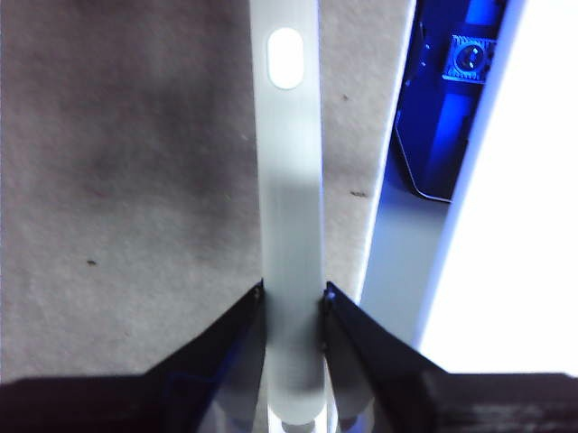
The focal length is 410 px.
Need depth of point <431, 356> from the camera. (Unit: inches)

The camera is 8.9 inches from point <431, 356>.

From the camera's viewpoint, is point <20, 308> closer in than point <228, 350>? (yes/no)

No.

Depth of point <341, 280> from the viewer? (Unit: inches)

The depth is 8.6 inches.

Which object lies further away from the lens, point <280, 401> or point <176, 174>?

The more distant is point <176, 174>.

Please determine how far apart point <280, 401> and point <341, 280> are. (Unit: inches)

That's roughly 4.1 inches.

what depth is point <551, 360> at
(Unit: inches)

The depth is 8.6 inches.

